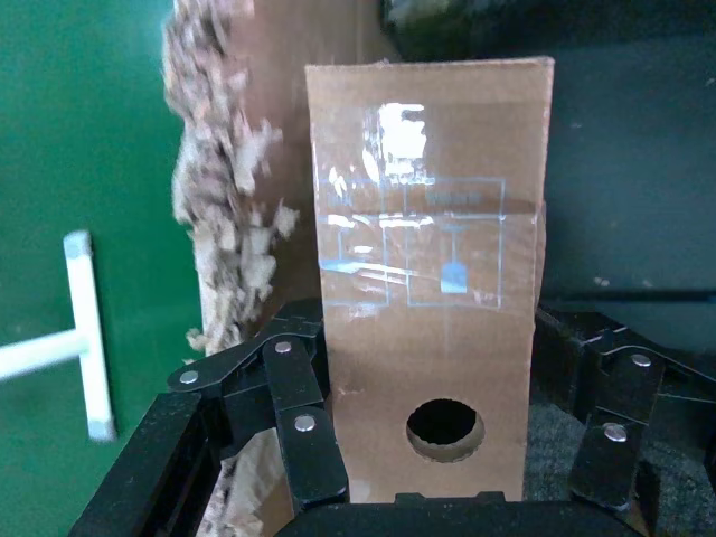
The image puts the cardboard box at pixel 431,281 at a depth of 12.7 centimetres.
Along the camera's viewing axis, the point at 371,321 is 13.2 centimetres out.
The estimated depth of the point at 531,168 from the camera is 11.6 centimetres.
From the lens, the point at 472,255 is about 12.4 centimetres away.
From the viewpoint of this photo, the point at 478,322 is 12.8 centimetres away.
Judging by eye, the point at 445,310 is 12.8 centimetres from the camera.
